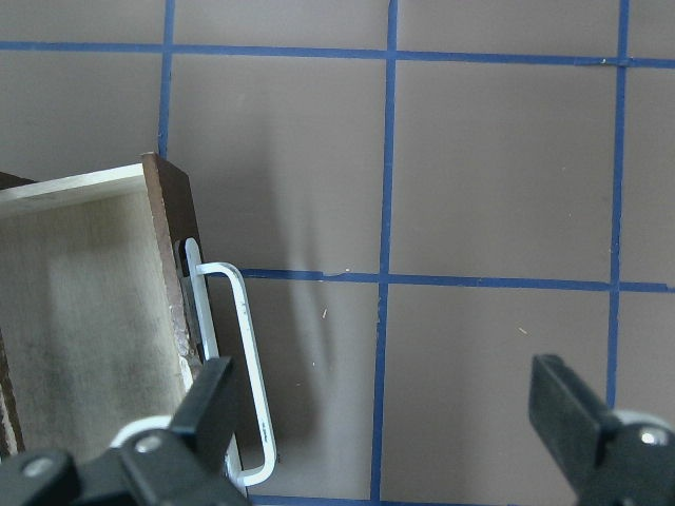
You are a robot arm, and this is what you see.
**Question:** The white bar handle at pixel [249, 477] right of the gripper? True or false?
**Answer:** False.

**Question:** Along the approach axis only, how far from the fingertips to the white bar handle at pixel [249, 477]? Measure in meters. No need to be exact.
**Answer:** 0.18 meters.

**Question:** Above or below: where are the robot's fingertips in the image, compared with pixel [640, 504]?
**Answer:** Above.

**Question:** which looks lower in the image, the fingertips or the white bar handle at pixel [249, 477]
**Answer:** The white bar handle at pixel [249, 477].

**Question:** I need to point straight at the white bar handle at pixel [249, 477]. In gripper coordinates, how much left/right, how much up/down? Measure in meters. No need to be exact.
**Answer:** Left by 0.09 meters, down by 0.17 meters.

